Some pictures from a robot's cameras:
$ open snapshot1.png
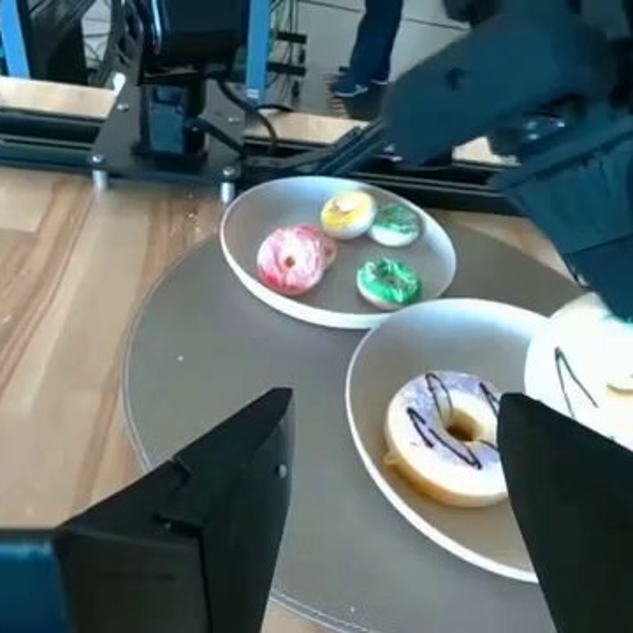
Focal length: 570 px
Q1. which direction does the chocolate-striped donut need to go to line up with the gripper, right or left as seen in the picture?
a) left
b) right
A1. a

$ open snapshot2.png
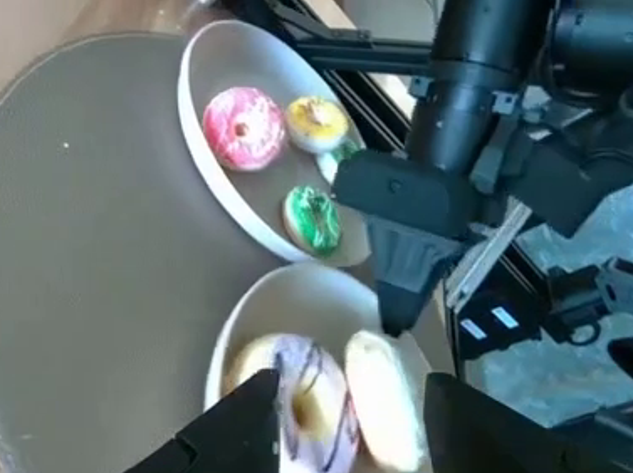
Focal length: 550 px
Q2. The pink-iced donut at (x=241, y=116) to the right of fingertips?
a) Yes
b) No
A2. b

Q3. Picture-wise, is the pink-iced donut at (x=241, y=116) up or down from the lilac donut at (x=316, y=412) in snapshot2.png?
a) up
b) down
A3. a

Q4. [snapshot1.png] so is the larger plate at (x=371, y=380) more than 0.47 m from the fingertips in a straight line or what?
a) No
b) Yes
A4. a

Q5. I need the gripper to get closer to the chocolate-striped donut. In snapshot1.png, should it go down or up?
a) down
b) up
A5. a

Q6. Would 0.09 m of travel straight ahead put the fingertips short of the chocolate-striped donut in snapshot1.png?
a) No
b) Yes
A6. b

